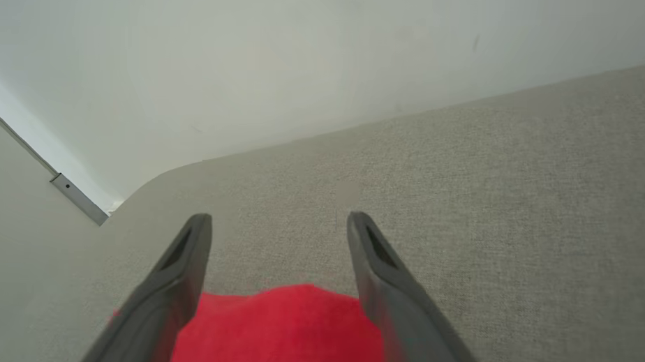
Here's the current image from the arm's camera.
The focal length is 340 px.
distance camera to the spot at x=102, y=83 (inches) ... 29.0
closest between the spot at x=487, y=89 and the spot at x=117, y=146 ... spot at x=487, y=89
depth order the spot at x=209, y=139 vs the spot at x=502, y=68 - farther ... spot at x=209, y=139
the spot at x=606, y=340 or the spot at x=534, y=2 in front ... spot at x=606, y=340
